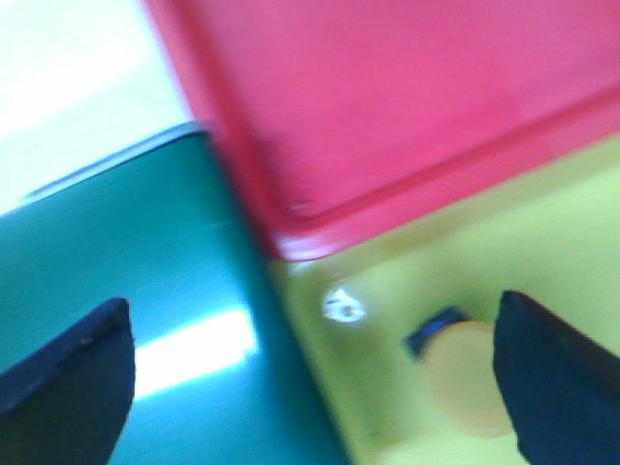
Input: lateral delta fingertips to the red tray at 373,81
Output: Right by 2.8 cm
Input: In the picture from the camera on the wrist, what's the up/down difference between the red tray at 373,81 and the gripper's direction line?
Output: Up by 2.4 cm
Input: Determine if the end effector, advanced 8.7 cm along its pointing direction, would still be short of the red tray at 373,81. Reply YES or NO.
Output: YES
